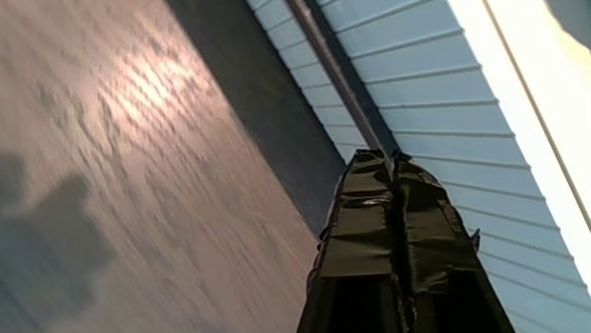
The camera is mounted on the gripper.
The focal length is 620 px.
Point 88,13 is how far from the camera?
66.4 cm
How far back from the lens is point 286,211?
74.2 cm
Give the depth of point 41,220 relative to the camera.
65.9 cm
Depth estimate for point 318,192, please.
75.2 cm
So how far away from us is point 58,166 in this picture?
66.2 cm
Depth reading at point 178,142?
69.9 cm
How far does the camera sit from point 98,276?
67.9 cm
